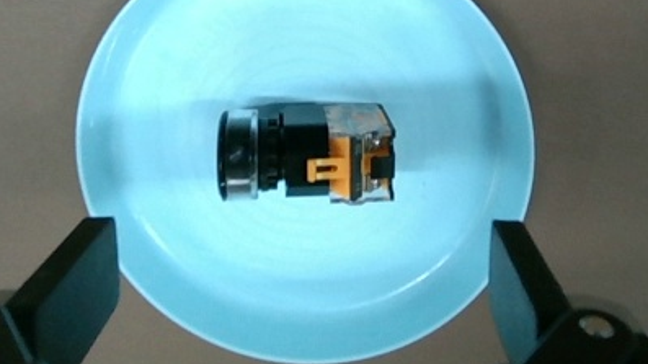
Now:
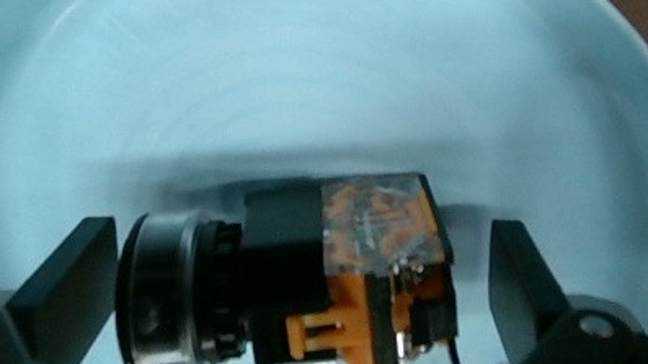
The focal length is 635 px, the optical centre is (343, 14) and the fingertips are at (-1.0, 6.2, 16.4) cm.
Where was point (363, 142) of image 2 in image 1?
[347, 83]
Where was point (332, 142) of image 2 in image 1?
[329, 81]
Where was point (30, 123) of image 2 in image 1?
[154, 60]
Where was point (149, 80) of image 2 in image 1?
[227, 39]
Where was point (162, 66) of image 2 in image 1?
[236, 31]
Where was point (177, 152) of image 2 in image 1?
[238, 82]
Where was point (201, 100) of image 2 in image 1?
[257, 52]
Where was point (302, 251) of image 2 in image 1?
[317, 127]
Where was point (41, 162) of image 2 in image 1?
[157, 84]
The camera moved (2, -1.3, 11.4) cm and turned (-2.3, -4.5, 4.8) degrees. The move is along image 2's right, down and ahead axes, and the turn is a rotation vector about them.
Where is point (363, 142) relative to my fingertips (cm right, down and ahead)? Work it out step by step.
In image 1: (347, 83)
Lens distortion: small
Without the rotation = (347, 83) rotated by (2.3, 4.5, -4.8) degrees = (402, 55)
Shift in y = 55 - 142 = -87 px
Pixels from centre = 55 - 14 = 41 px
Depth = (focal length * move down - pixels from centre * move ahead) / shift = (635 * (-1.3) - 41 * 11.4) / (-87) = (-825.5 - 467.4) / (-87) = -1292.9 / (-87) = 14.9 cm
Right of the camera = (x - centre x) * depth / focal length = (363 - 343) * 14.9 / 635 = 0.5 cm
Down from the camera = (y - centre y) * depth / focal length = (142 - 14) * 14.9 / 635 = 3.0 cm
From the fingertips = (right, down, depth) - fingertips = (0.5, 3.0, 14.9) - (-1.0, 6.2, 16.4) = (1.5, -3.2, -1.5) cm
If I closed now, would that point be between the fingertips? no
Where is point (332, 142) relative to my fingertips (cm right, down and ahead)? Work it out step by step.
In image 1: (329, 81)
Lens distortion: small
Without the rotation = (329, 81) rotated by (2.3, 4.5, -4.8) degrees = (383, 54)
Shift in y = 54 - 142 = -88 px
Pixels from centre = 54 - 14 = 40 px
Depth = (focal length * move down - pixels from centre * move ahead) / shift = (635 * (-1.3) - 40 * 11.4) / (-88) = (-825.5 - 456) / (-88) = -1281.5 / (-88) = 14.6 cm
Right of the camera = (x - centre x) * depth / focal length = (332 - 343) * 14.6 / 635 = -0.3 cm
Down from the camera = (y - centre y) * depth / focal length = (142 - 14) * 14.6 / 635 = 2.9 cm
From the fingertips = (right, down, depth) - fingertips = (-0.3, 2.9, 14.6) - (-1.0, 6.2, 16.4) = (0.7, -3.3, -1.8) cm
If I closed now, would that point be between the fingertips? no
